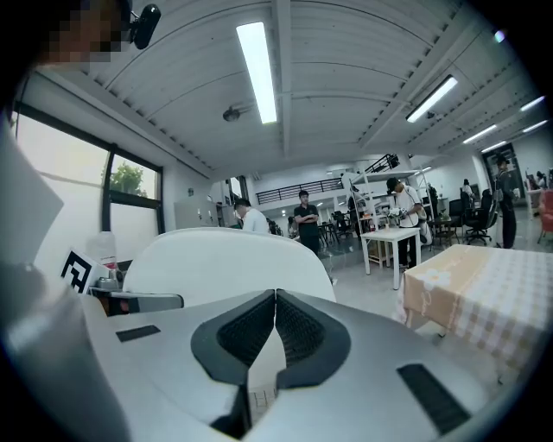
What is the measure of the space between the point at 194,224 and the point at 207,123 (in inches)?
58.73

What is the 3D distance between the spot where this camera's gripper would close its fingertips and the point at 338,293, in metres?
2.10

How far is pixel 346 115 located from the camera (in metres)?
1.72

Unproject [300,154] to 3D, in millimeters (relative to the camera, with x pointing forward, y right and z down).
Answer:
(2666, 544, -1543)

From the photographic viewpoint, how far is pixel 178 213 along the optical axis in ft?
5.37

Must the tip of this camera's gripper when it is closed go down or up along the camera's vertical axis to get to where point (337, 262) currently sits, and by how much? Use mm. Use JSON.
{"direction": "down", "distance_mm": 778}

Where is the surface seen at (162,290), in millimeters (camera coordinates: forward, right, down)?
(149, -175, 103)

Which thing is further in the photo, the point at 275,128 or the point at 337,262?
the point at 337,262

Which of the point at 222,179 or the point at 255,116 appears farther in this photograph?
the point at 222,179

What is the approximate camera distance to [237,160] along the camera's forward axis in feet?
8.64

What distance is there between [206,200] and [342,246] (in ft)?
11.47

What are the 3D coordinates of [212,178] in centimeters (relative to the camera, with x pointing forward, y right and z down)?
(275.5, -148.0, -106.9)

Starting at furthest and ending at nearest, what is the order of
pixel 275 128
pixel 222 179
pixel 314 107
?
pixel 222 179
pixel 275 128
pixel 314 107

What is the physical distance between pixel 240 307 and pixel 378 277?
100.47 inches

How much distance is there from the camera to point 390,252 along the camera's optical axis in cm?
199.7

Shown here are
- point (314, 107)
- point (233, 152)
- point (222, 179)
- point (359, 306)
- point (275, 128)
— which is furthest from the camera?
point (222, 179)

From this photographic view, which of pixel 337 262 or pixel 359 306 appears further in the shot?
pixel 337 262

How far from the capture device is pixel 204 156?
2.19m

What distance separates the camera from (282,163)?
8.958ft

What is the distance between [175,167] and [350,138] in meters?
3.59

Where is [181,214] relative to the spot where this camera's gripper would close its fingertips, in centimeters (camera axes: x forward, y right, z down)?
(152.8, -136.2, -19.2)

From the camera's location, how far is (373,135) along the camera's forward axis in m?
2.03

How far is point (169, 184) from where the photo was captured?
5.391 feet

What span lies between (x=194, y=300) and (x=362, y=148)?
3.84m

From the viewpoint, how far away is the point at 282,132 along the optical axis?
1.94 meters

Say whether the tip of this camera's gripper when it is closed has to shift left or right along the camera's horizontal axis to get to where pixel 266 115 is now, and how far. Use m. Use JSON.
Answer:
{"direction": "left", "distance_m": 0.103}

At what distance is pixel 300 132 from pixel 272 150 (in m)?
0.71
